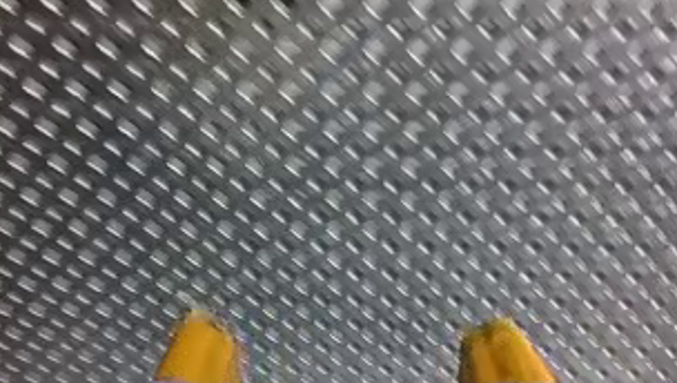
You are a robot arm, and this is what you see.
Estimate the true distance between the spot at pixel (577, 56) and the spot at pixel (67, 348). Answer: about 34.1 cm
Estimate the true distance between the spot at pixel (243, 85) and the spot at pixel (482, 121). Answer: about 11.7 cm
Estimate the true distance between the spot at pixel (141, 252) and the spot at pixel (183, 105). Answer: about 9.8 cm
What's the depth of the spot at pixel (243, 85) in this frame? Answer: about 32.2 cm
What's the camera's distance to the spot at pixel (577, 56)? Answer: about 31.3 cm
